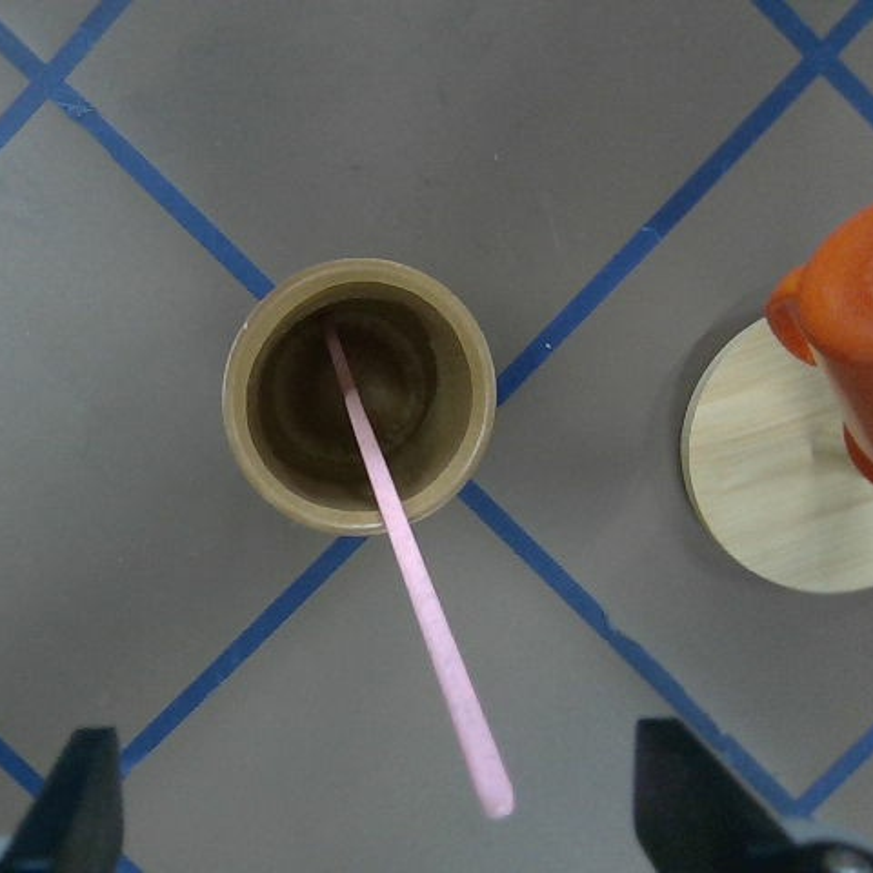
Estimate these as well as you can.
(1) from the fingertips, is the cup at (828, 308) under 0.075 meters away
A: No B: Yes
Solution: A
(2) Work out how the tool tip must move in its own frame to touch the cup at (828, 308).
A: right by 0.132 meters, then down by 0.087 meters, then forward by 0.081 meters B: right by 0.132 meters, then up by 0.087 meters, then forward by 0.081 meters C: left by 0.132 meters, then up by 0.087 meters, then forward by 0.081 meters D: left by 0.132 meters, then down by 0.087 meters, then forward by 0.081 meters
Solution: B
